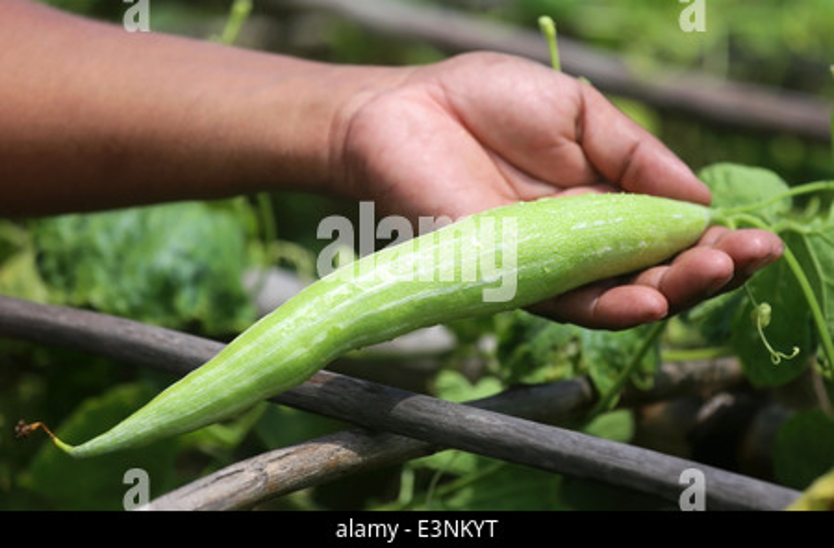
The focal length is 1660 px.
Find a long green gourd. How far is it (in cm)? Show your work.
Pixel: (417, 300)
Opposite edges: (28, 428), (701, 206)
Apparent size = sqrt((701 - 28)^2 + (428 - 206)^2) = 709 px
Real size: about 30.0 cm
Distance = focal length * real size / apparent size = 1660 * 30.0 / 709 = 70.2 cm
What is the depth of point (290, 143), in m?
0.853
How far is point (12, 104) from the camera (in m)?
0.866
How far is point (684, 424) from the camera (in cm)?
93.0
